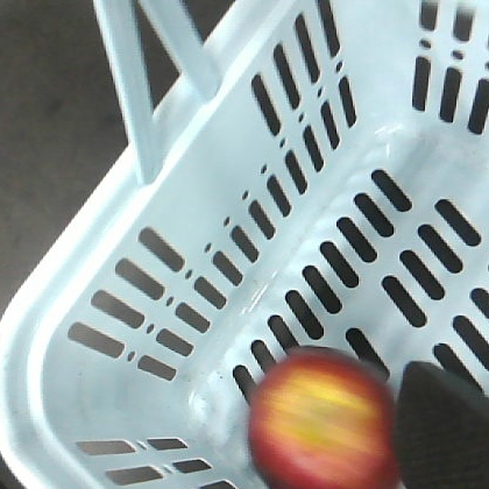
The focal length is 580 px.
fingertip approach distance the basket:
9 in.
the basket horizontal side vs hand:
Right.
